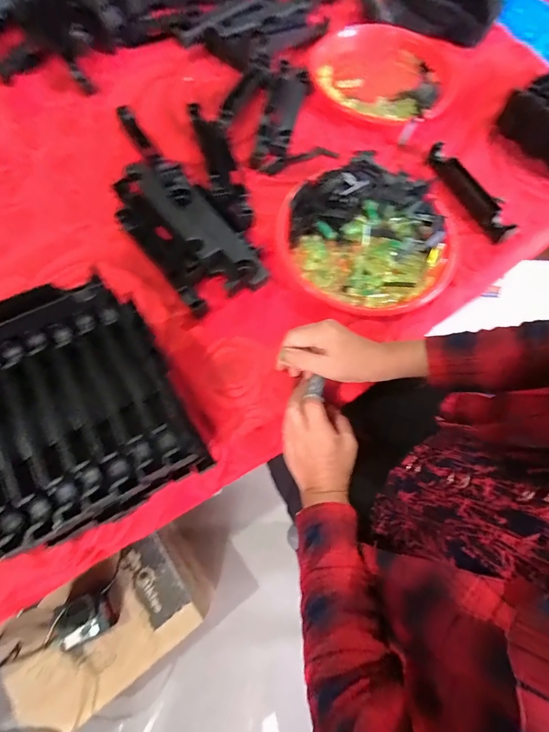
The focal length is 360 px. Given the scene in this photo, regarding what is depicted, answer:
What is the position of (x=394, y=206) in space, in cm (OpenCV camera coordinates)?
(17.5, -23.4, 53.1)

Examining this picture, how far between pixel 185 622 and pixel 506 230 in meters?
0.842

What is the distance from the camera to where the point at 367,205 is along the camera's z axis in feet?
1.731

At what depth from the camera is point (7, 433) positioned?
1.105 ft

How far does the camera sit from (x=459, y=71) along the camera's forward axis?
70.1cm

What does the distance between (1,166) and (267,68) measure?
0.457 m

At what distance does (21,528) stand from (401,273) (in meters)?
0.520

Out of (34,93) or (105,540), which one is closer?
(105,540)

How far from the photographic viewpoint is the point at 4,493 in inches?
12.44

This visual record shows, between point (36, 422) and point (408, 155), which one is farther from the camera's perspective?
point (408, 155)

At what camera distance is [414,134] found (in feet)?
2.048

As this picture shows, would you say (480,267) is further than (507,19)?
No

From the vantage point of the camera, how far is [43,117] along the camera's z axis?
1.964ft

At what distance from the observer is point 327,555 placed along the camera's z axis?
14.91 inches

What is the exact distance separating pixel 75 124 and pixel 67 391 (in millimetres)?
508

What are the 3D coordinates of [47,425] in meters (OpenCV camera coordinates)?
(-0.213, 0.056, 0.341)

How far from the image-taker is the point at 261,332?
0.494 meters

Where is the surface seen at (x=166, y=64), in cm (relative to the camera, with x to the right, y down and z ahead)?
(-19.2, -53.7, 64.7)

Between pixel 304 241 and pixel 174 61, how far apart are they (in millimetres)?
439

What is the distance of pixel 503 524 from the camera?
0.758 feet

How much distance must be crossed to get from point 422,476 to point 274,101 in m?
0.650

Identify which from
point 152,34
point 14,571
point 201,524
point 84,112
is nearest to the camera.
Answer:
point 14,571

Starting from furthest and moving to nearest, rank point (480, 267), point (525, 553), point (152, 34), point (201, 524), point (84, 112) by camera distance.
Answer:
point (201, 524)
point (152, 34)
point (84, 112)
point (480, 267)
point (525, 553)
